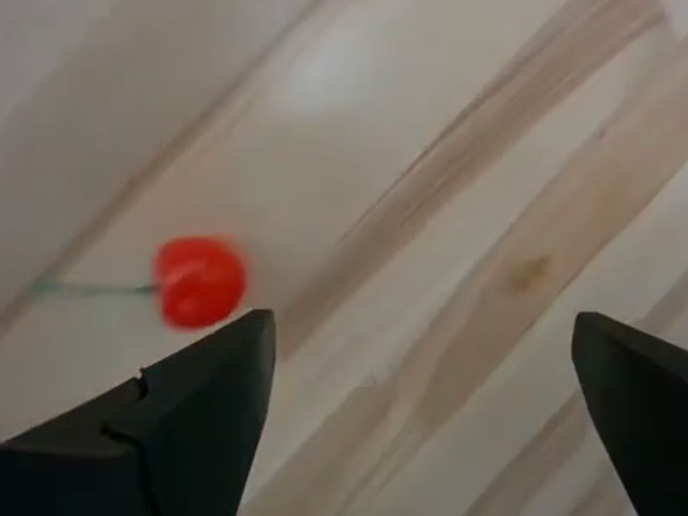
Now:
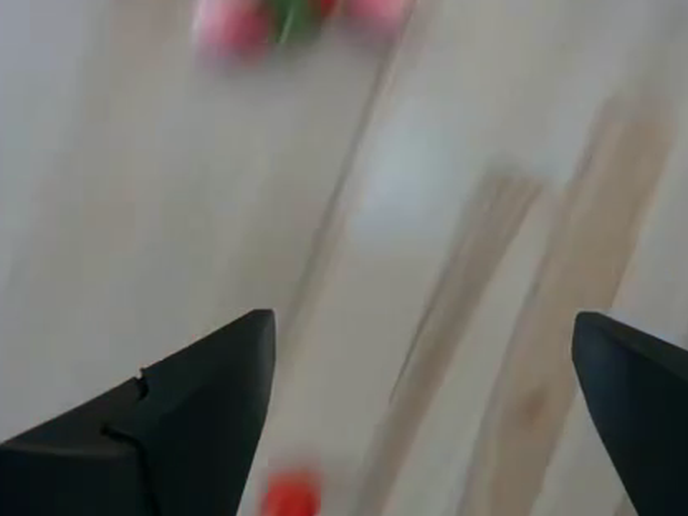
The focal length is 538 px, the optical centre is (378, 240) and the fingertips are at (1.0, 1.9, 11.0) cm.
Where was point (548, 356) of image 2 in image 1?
[567, 229]
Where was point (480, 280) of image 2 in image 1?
[538, 104]
